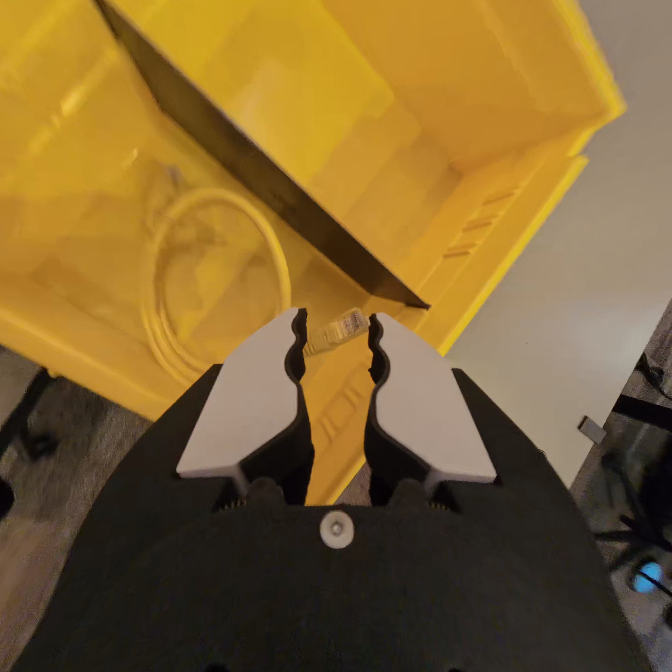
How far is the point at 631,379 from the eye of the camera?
142.6cm

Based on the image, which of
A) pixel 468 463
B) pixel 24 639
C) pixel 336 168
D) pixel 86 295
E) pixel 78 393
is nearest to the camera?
pixel 468 463

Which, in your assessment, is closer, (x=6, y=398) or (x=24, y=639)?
(x=6, y=398)

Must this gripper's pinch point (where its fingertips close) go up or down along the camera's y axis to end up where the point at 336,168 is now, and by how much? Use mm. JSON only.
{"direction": "up", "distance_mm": 116}

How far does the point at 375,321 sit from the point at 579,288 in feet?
1.017

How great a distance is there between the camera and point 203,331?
203 millimetres

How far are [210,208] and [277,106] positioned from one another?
0.275ft

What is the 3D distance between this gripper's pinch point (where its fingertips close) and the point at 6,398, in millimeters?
346

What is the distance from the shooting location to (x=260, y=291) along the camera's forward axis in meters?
0.210

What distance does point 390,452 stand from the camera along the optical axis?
0.226ft

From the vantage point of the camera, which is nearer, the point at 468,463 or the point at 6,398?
the point at 468,463

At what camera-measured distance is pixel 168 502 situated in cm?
5.6

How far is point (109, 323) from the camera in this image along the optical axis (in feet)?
0.617

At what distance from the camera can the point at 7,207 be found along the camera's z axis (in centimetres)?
13.2

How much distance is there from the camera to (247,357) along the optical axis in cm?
9.5

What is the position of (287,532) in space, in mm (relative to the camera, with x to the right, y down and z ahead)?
(-8, 34, 49)

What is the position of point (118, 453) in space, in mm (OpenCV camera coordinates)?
(-649, 352, 842)

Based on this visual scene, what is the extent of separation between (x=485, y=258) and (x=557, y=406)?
265mm

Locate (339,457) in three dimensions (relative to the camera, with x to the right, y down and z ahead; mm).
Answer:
(2, 66, 154)

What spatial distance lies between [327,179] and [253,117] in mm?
62

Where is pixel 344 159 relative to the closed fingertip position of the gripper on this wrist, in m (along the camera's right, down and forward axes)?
(0.006, -0.123, 0.069)

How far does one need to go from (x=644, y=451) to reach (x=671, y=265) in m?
1.897

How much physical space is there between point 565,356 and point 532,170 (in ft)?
0.753

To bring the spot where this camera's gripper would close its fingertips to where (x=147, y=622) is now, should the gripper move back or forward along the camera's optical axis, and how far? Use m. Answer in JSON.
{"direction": "back", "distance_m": 0.104}

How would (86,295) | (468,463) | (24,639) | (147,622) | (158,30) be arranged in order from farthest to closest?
(24,639) → (86,295) → (158,30) → (468,463) → (147,622)

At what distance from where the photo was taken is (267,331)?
108mm

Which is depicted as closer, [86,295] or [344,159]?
[86,295]
